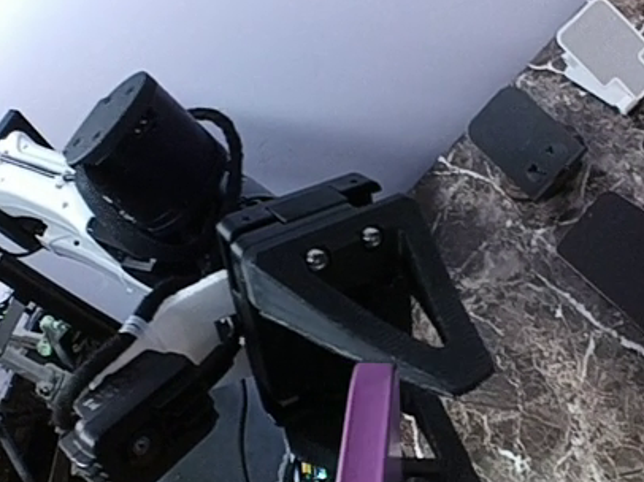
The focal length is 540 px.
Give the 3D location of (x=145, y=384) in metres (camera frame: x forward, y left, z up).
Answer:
(0.171, 0.059, -0.048)

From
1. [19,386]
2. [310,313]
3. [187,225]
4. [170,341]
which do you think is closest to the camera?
[310,313]

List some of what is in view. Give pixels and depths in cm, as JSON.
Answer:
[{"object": "white stand", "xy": [613, 48], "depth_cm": 41.8}]

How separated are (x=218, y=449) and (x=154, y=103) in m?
0.549

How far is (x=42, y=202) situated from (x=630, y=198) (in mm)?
448

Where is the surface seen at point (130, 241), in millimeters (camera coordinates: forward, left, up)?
(270, 99, -1)

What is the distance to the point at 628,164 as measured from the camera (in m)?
0.402

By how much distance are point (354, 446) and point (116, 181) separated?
0.590 feet

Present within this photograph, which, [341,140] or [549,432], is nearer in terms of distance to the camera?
[549,432]

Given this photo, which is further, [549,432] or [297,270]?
[549,432]

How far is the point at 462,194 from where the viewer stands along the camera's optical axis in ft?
1.877

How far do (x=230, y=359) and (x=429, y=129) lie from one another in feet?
1.772

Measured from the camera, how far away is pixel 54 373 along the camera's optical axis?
4.001 feet

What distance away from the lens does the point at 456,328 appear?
15.5 cm

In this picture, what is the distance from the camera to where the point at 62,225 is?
37.1cm

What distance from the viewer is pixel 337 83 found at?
637mm

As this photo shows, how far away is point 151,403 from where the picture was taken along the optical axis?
16.7 cm

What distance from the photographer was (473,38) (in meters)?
0.634
